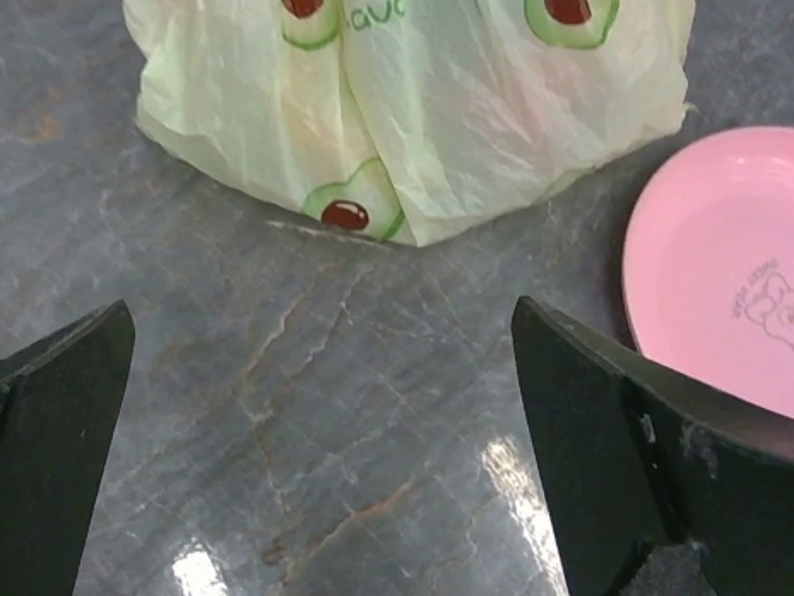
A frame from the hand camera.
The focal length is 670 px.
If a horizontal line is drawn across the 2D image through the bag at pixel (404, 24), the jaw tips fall below it.
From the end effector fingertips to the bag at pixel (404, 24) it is 0.172 meters.
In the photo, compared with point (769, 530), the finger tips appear higher.
